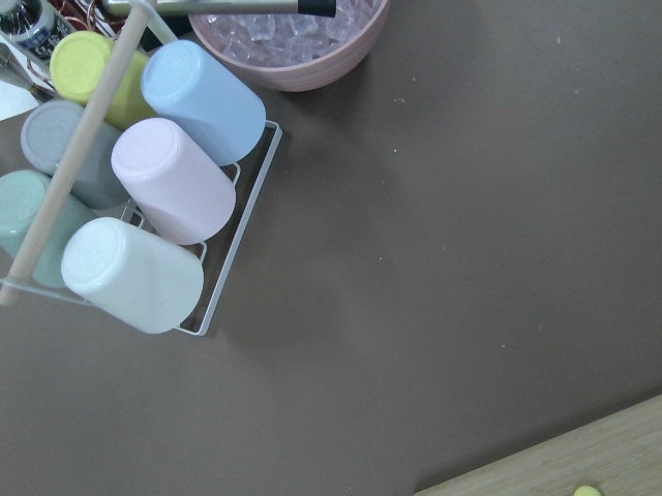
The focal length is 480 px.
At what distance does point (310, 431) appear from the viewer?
433 millimetres

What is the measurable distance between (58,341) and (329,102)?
1.234 ft

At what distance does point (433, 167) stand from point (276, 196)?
0.160 metres

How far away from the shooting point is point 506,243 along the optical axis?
1.451ft

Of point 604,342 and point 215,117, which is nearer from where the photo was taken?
point 215,117

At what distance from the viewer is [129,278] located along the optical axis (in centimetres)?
33.5

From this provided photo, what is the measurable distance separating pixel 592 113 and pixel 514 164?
0.089 metres

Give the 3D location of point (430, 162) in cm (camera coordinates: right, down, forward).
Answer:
(9.8, -8.7, 47.3)

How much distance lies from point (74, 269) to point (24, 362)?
0.806 ft

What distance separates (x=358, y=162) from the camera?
0.487 metres

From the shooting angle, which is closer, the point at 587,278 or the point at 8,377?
the point at 587,278

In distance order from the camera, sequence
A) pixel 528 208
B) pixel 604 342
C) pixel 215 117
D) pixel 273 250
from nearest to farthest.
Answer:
pixel 215 117
pixel 604 342
pixel 528 208
pixel 273 250

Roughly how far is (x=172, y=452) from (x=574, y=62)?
1.770ft

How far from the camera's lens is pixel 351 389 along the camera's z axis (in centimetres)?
43.6

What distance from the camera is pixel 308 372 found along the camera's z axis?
44.6 cm

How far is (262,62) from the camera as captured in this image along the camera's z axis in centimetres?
47.1

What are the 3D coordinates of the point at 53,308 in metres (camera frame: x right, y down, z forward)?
(-0.294, 0.061, 0.507)

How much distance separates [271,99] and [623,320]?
15.80 inches

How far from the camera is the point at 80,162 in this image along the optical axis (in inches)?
13.22

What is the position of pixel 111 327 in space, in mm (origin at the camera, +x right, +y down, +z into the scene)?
(-225, 78, 491)

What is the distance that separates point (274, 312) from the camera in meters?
0.465

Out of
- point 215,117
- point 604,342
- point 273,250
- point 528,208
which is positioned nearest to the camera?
point 215,117
